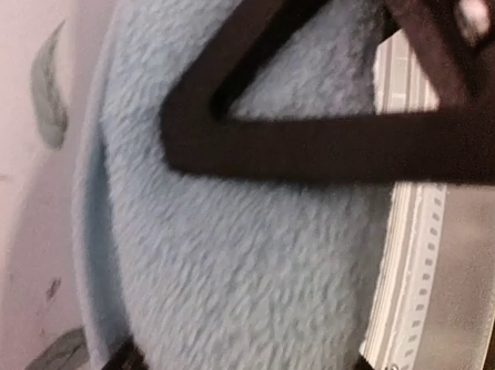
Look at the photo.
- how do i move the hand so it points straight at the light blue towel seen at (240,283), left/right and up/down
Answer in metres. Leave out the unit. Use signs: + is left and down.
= [-0.001, -0.034]
